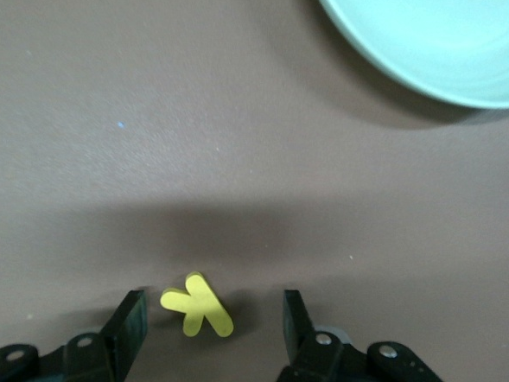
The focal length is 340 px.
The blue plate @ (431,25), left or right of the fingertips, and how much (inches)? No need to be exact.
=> 5 to the right
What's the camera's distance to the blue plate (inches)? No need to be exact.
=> 7
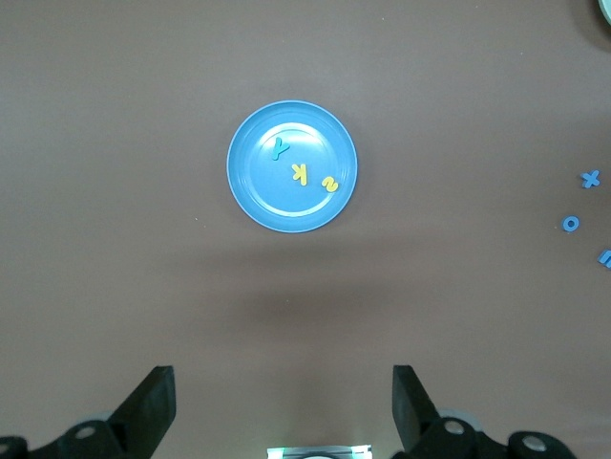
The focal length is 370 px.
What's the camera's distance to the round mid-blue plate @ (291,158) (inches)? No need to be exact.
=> 23
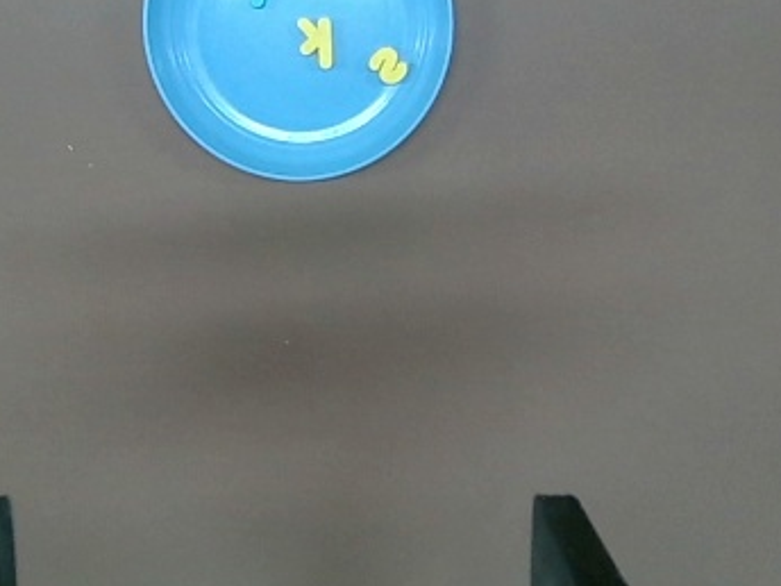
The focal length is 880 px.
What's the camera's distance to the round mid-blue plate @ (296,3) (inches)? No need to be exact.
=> 23
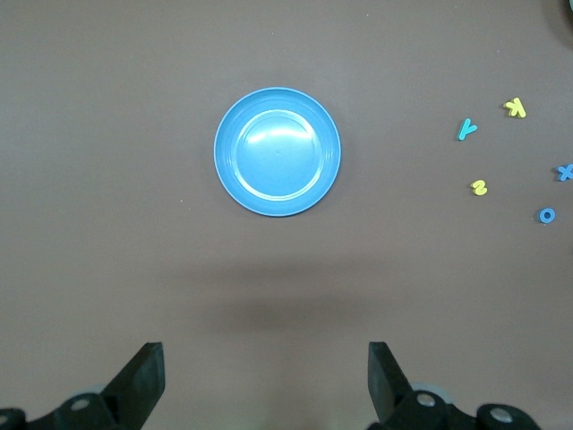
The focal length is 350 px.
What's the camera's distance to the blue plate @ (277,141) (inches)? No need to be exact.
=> 22
